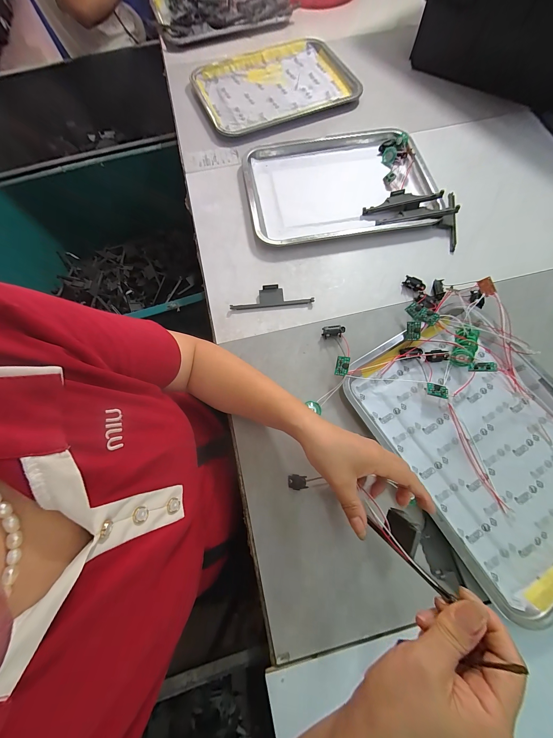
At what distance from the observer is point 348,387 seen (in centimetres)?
36.9

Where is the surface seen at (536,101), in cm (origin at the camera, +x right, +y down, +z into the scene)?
(59.4, -61.0, 59.4)

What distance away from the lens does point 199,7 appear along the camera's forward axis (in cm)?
66.6

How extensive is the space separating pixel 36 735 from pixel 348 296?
502 millimetres

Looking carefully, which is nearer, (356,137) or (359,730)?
(359,730)

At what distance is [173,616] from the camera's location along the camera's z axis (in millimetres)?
218

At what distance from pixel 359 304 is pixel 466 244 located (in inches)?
9.55

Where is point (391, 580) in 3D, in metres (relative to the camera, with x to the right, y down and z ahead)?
(0.133, 0.245, 0.302)

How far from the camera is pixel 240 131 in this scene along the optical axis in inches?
23.28

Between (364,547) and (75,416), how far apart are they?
336 mm

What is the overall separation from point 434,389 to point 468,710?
295mm

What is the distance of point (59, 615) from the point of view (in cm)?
15.8

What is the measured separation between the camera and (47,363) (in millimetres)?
177

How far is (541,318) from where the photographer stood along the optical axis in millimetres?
427

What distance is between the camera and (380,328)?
0.43 metres

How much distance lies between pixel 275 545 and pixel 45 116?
4.944 feet

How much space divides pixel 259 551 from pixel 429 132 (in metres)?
0.87

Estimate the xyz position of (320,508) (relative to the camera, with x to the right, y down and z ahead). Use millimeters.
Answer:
(56, 179, 333)

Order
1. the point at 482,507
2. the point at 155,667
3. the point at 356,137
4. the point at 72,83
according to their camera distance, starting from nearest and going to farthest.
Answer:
the point at 155,667, the point at 482,507, the point at 356,137, the point at 72,83

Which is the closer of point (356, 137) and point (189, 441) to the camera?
point (189, 441)

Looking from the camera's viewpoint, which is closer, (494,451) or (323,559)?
(323,559)

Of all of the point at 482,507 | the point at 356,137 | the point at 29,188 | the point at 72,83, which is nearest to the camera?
the point at 482,507

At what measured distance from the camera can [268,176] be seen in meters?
0.54
